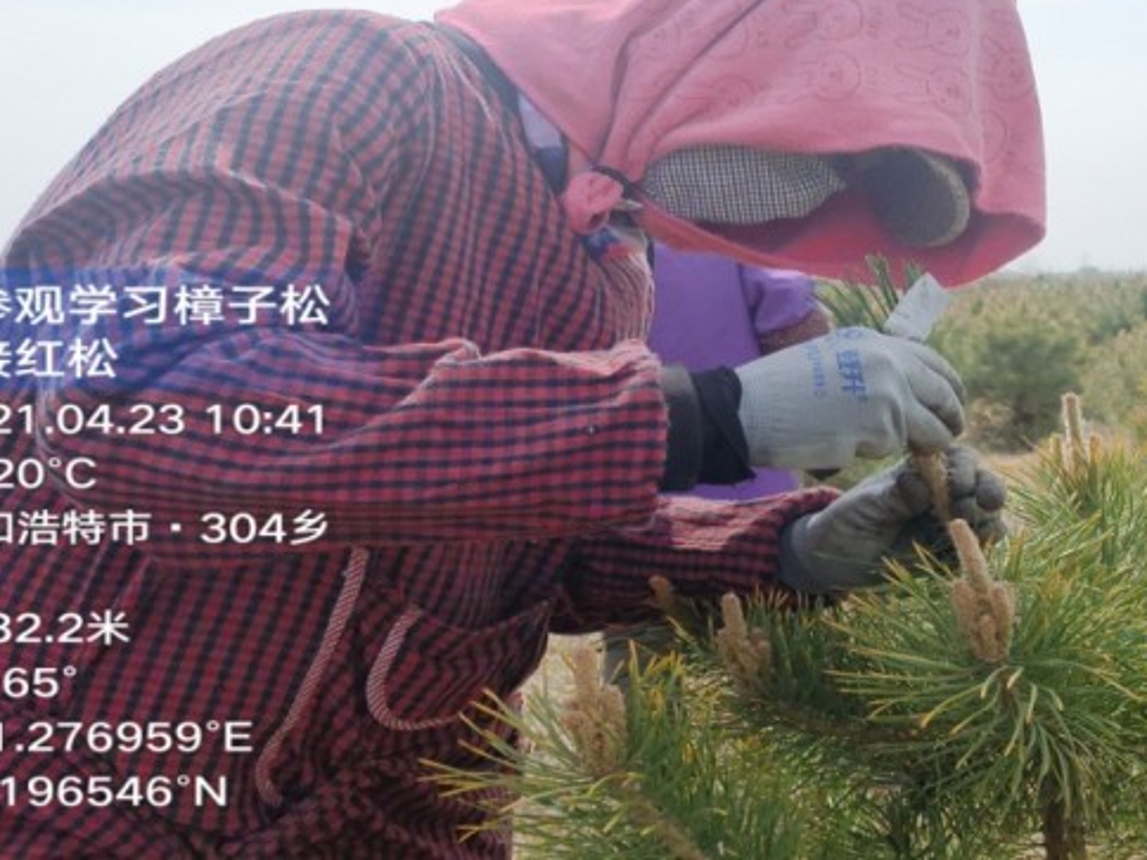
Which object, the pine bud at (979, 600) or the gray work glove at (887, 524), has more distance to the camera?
The gray work glove
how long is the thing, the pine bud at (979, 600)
3.4 in
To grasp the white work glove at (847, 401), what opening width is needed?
3.2 in
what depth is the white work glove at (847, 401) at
40.1 in
